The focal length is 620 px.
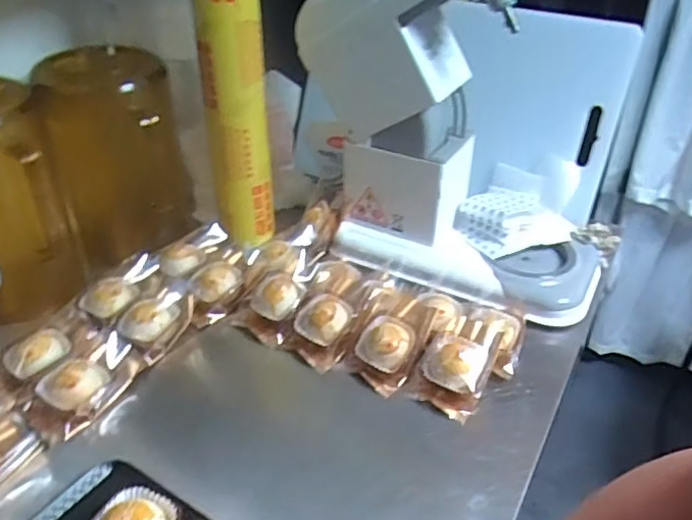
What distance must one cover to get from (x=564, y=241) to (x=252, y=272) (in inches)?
19.75

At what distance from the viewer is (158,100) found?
3.041 ft

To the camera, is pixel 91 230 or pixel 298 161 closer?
pixel 91 230

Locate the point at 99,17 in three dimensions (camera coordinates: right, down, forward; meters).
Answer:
(-0.387, -0.381, 0.987)

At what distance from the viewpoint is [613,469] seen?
1791mm

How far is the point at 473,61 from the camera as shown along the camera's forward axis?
37.18 inches

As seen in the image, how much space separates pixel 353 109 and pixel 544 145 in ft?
1.193

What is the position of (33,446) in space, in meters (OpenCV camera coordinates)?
(-0.331, 0.198, 0.664)

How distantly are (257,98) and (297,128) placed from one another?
0.209 metres

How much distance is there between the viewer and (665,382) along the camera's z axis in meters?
1.934

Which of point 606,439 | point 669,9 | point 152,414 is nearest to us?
point 152,414

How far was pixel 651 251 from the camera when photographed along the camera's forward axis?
181.0 centimetres

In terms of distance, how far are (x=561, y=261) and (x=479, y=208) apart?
152mm

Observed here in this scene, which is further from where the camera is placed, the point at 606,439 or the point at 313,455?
the point at 606,439

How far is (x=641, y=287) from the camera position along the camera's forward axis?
6.165ft

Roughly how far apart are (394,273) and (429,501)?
1.305 feet

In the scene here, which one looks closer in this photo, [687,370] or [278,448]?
[278,448]

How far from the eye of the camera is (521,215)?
951 millimetres

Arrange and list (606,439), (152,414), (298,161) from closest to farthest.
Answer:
(152,414) < (298,161) < (606,439)

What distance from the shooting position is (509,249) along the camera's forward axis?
3.101 ft

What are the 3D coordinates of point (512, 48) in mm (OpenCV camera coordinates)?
(263, -333, 966)

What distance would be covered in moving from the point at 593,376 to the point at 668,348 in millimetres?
253

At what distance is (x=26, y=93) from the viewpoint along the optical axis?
80.2 cm
